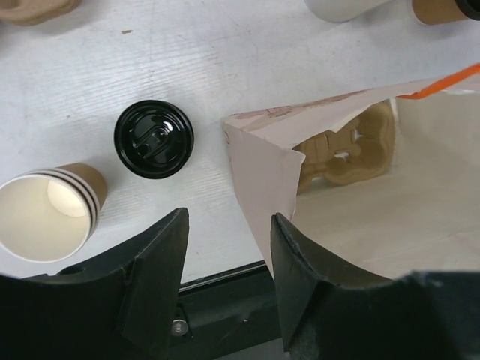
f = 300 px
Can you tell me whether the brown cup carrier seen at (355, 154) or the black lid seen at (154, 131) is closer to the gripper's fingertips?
The black lid.
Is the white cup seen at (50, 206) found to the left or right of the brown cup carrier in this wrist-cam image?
Left.
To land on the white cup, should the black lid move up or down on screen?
Down.
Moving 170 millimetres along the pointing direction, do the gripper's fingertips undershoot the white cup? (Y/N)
N.
